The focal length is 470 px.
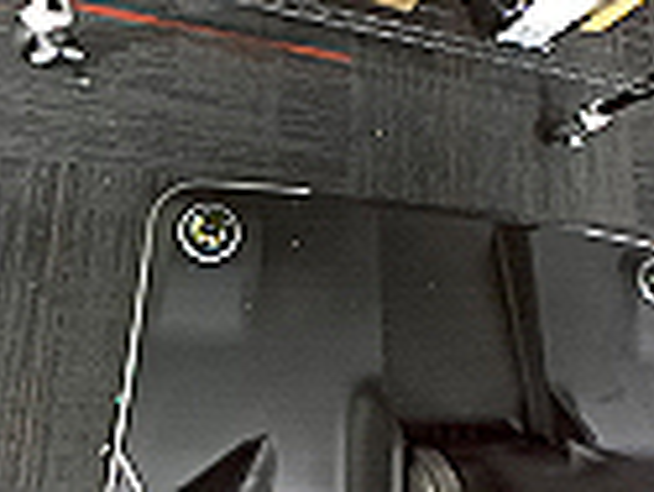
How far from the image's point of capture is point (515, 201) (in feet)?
2.903

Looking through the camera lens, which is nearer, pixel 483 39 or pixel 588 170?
pixel 483 39

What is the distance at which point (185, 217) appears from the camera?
43.4cm

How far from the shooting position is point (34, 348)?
0.634 m

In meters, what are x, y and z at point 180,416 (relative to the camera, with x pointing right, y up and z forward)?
(-0.124, -0.145, 0.396)

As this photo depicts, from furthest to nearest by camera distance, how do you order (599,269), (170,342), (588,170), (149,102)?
(588,170) → (149,102) → (599,269) → (170,342)

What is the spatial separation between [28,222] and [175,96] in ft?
0.910

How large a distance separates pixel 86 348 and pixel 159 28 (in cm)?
49.3

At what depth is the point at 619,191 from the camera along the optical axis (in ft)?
3.145

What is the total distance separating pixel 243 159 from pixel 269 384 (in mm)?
429

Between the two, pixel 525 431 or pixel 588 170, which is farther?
pixel 588 170

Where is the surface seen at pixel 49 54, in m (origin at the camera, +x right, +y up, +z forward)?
(-0.372, 0.256, 0.640)

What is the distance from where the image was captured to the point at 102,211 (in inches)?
26.69

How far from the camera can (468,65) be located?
90.1cm

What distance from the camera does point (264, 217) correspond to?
1.528ft

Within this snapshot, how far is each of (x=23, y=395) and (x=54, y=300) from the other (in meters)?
0.129

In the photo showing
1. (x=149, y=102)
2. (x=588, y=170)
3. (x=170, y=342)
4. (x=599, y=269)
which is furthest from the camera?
(x=588, y=170)

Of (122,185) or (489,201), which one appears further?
(489,201)

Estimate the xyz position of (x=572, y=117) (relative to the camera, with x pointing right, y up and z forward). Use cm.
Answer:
(45.5, 23.7, 86.5)

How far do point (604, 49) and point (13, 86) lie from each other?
1107mm

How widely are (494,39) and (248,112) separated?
0.382m

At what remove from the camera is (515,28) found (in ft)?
2.061

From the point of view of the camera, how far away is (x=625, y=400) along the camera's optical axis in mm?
521
